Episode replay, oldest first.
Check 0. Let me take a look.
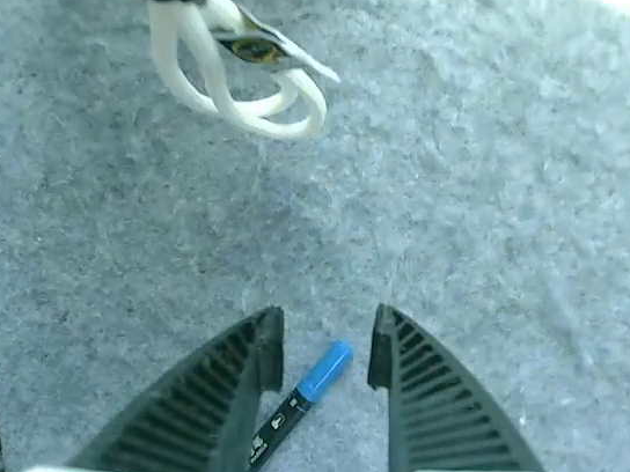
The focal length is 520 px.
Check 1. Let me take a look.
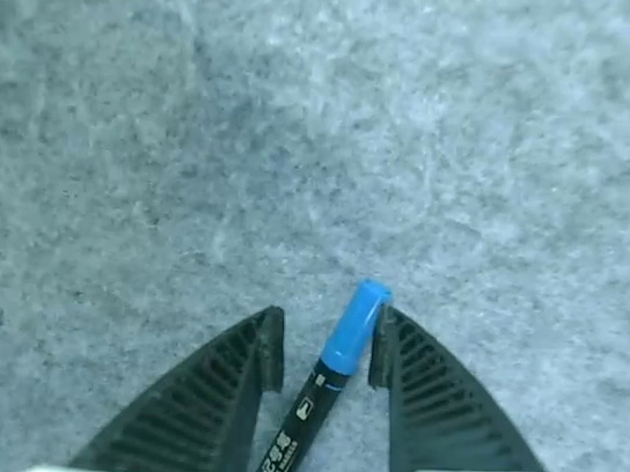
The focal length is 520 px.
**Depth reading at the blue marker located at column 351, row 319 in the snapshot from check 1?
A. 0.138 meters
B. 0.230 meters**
A

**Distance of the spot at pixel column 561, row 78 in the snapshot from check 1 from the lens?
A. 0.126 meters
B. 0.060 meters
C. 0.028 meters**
A

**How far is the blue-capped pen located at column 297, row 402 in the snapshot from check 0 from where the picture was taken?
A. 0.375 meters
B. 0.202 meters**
B

